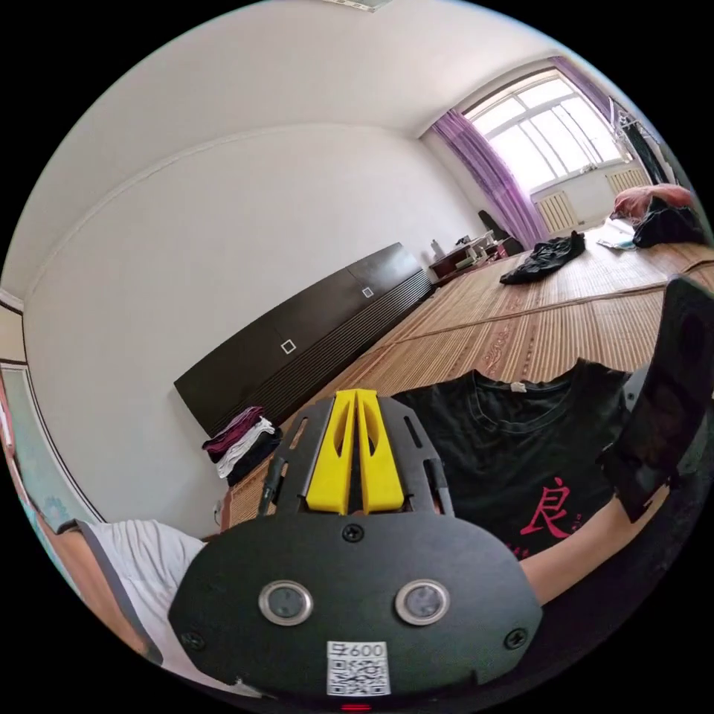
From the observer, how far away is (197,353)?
4.233ft

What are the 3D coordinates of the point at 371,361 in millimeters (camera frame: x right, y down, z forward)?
(84, -25, 1157)

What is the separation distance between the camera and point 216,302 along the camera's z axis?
1.357m

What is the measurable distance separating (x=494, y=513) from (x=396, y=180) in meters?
3.433

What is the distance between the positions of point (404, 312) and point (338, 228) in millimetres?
1047

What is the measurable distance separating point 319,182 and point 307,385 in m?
2.112

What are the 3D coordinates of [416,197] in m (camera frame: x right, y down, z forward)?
(0.863, -2.386, 2.363)

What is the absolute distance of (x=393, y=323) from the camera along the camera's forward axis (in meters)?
1.873

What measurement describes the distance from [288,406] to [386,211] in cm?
235.5

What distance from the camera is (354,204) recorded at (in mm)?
1900

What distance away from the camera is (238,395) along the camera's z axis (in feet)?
4.347

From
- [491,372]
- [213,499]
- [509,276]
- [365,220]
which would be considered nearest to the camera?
[491,372]

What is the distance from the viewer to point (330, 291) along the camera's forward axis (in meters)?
1.676

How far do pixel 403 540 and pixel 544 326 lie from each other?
2.131 ft

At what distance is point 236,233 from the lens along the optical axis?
55.42 inches

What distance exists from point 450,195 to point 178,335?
4.382 meters

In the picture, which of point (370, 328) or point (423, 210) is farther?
point (423, 210)

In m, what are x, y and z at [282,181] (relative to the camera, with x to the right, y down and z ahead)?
(-0.747, -1.859, 1.561)

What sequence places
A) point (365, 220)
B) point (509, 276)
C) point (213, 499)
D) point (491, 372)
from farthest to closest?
1. point (365, 220)
2. point (213, 499)
3. point (509, 276)
4. point (491, 372)

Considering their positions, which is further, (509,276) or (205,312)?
(205,312)

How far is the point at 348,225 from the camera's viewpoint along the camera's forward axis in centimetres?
185.6

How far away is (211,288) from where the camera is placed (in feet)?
4.391

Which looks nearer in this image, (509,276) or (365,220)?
(509,276)
